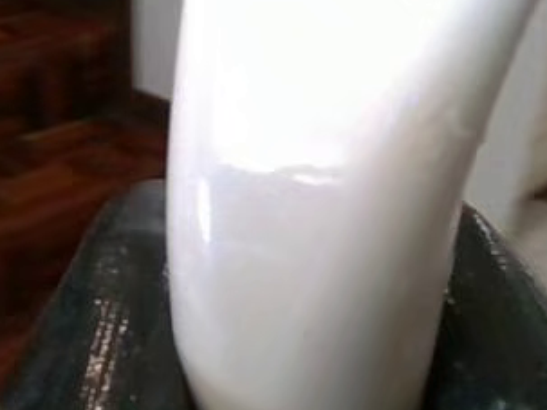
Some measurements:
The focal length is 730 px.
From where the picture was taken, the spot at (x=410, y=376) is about 59 mm away.
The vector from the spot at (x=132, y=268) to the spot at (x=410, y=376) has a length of 24 mm.
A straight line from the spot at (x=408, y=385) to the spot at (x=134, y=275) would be 24 mm long.
